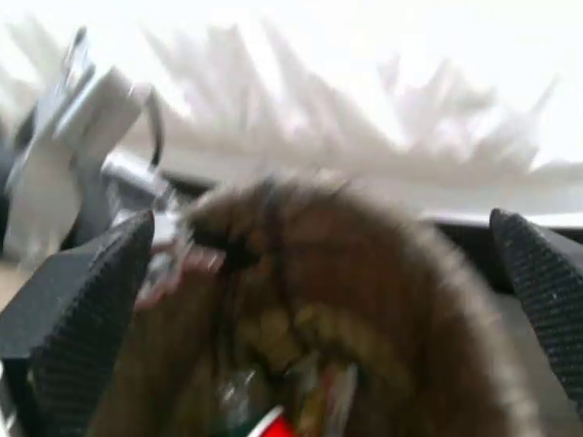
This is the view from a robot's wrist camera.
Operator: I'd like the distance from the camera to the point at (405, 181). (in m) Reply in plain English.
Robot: The distance between the lens and the point at (405, 181) is 0.444 m.
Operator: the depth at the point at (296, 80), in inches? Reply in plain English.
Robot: Measured from the camera, the point at (296, 80) is 17.4 in away.
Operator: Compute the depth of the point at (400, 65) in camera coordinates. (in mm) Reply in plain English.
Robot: The range from the camera to the point at (400, 65) is 398 mm.
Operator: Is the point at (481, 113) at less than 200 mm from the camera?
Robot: No
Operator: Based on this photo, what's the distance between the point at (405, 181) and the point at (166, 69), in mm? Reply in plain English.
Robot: In the real scene, the point at (405, 181) and the point at (166, 69) are separated by 321 mm, point to point.
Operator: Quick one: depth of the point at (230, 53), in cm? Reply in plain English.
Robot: The point at (230, 53) has a depth from the camera of 46.3 cm.
